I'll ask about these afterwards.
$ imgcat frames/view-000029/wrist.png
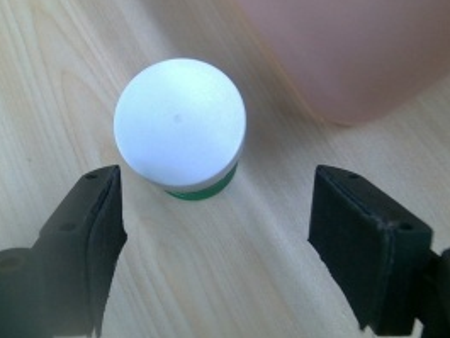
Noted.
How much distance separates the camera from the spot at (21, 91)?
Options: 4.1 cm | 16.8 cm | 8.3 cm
16.8 cm

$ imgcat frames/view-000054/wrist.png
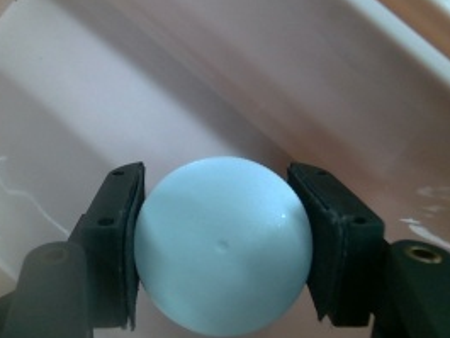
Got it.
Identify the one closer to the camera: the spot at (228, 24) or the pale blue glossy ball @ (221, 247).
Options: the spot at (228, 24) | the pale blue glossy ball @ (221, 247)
the pale blue glossy ball @ (221, 247)

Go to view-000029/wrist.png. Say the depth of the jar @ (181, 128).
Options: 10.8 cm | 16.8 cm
10.8 cm

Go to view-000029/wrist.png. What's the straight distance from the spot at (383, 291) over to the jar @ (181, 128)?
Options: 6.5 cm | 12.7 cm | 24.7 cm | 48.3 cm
6.5 cm

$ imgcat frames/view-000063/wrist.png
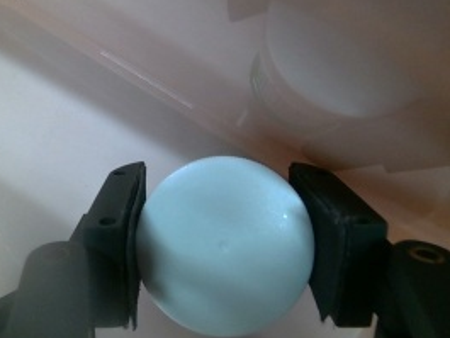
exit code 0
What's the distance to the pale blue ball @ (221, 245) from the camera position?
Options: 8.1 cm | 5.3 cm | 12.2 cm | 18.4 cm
8.1 cm

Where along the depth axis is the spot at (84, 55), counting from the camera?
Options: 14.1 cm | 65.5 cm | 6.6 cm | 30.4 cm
14.1 cm

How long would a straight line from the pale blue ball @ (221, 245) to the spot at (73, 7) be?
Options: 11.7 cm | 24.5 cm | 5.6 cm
11.7 cm

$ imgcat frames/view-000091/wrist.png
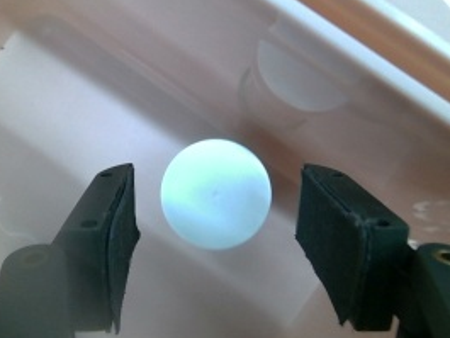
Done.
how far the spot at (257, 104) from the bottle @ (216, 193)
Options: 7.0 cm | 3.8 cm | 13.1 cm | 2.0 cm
7.0 cm

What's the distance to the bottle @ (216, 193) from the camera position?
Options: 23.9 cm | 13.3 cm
13.3 cm

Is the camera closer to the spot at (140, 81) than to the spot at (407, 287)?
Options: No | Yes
No

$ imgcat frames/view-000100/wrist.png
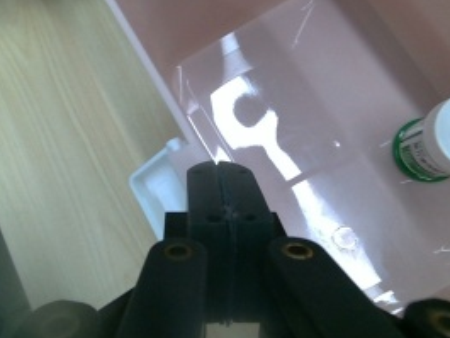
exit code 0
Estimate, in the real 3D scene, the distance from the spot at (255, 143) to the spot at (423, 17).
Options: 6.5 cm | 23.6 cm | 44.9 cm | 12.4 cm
12.4 cm

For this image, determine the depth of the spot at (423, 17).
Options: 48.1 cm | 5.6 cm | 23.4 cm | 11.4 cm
23.4 cm

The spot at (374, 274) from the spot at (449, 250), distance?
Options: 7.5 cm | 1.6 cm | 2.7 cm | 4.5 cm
4.5 cm

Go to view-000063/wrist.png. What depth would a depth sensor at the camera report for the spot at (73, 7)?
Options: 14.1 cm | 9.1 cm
14.1 cm

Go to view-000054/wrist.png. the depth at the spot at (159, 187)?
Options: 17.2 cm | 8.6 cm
8.6 cm

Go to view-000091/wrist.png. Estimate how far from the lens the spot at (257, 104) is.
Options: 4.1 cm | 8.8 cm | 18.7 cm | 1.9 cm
18.7 cm

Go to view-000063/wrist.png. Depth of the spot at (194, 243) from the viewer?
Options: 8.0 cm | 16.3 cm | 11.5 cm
8.0 cm

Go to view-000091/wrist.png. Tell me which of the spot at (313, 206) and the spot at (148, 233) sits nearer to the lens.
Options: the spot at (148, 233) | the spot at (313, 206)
the spot at (313, 206)

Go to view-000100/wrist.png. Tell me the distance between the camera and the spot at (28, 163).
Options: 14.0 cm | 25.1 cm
25.1 cm

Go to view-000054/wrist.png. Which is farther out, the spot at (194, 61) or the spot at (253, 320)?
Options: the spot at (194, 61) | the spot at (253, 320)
the spot at (194, 61)

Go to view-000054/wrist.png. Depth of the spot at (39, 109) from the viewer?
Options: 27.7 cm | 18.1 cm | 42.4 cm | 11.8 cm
18.1 cm

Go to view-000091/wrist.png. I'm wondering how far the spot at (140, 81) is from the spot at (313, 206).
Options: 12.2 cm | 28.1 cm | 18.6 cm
12.2 cm

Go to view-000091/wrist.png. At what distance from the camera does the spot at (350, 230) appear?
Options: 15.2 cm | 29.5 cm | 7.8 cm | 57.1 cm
7.8 cm

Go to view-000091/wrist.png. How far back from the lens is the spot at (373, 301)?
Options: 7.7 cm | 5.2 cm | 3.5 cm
7.7 cm

